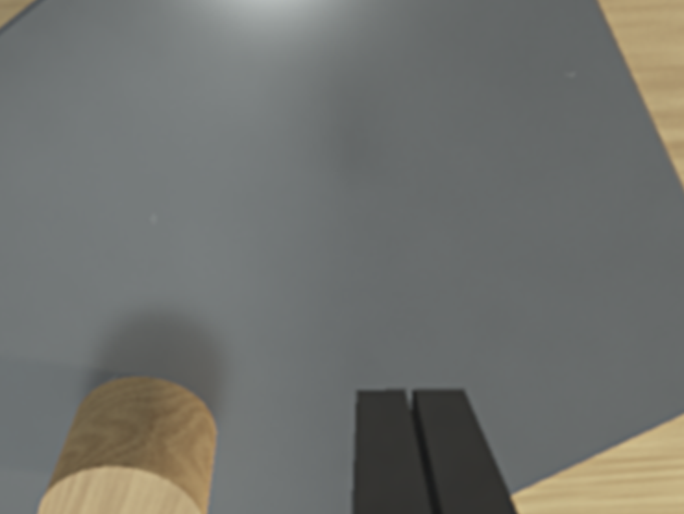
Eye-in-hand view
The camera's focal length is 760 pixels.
The image puts the spot at pixel (569, 421) at a depth of 14cm.
From where the picture was taken, the box near (231, 242) is about 12cm away.
In the real scene, the spot at pixel (502, 123) and the box near (231, 242) are separated by 4cm, point to point.
In this image, the depth of the spot at pixel (541, 253) is roughly 12cm.
The camera's distance to the cylinder near (131, 482) comes out to 11cm.
The range from the camera to the spot at pixel (554, 364) is 13cm.
The range from the camera to the spot at pixel (502, 123) is 11cm.
